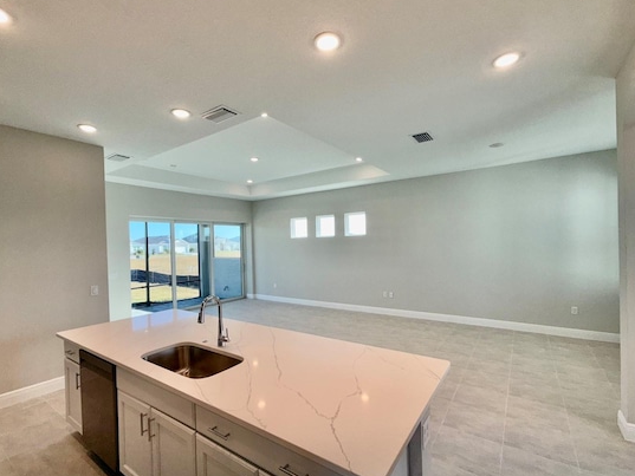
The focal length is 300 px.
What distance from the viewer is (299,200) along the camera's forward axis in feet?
24.3

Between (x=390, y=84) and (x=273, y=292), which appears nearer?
(x=390, y=84)

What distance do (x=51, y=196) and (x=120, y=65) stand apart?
2.08 m

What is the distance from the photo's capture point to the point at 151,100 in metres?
2.44

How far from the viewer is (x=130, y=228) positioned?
5885mm

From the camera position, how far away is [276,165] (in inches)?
220

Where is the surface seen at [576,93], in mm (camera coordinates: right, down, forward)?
(2172, -1207, 2550)

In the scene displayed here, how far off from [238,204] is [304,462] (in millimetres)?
7548

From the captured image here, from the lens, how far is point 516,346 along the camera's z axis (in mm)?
4107

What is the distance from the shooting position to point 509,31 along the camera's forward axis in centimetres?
176

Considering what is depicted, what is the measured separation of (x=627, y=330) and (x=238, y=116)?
140 inches

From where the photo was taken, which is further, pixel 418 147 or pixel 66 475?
pixel 418 147

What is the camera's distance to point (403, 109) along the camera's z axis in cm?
276

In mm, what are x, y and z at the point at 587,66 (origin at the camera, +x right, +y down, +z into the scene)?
(1901, -1207, 2150)

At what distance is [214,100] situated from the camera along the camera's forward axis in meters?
2.47

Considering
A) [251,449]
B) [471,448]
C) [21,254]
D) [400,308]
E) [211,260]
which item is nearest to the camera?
[251,449]

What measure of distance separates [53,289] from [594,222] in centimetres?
696

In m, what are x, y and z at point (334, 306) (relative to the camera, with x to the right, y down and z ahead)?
(0.37, 1.60, 6.81)

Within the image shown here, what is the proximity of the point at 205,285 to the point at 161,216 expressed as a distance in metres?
2.05

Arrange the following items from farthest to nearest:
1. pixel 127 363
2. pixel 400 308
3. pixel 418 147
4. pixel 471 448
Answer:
1. pixel 400 308
2. pixel 418 147
3. pixel 471 448
4. pixel 127 363

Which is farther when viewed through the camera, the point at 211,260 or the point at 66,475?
the point at 211,260

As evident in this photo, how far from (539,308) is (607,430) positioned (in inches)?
107

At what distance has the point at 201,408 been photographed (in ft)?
4.31
